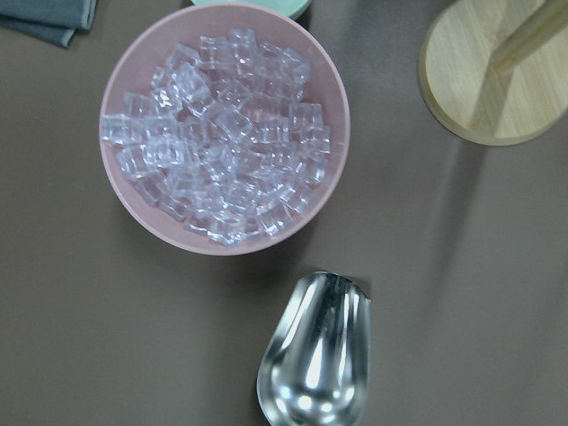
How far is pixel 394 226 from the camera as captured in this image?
410 mm

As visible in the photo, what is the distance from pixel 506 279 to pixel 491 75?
0.20 meters

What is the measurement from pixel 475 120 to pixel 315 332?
252 mm

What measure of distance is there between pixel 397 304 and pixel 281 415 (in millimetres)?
150

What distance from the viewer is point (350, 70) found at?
1.373 ft

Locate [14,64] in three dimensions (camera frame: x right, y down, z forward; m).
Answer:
(-0.289, -0.160, 0.445)

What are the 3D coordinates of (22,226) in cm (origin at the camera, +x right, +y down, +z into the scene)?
(-27.7, 1.5, 43.9)

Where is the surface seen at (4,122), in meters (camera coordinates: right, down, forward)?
(-0.300, -0.097, 0.444)

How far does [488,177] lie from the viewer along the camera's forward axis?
0.41 meters

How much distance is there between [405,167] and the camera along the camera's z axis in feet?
1.35

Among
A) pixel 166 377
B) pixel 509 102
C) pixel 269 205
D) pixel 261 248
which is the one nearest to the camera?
pixel 261 248

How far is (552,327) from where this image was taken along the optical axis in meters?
0.40

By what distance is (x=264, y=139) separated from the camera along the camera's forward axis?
373 millimetres

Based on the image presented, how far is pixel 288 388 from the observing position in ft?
1.25

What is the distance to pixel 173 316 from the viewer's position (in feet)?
1.39

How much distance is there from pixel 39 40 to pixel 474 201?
1.581ft

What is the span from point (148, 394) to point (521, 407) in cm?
36.6

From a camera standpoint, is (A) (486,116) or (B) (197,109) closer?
(B) (197,109)

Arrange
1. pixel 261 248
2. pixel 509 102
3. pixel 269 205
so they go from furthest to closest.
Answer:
pixel 509 102, pixel 269 205, pixel 261 248

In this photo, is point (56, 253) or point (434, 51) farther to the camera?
point (56, 253)

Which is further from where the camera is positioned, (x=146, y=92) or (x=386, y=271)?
(x=386, y=271)

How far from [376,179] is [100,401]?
1.184 ft

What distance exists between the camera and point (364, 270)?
1.348 feet
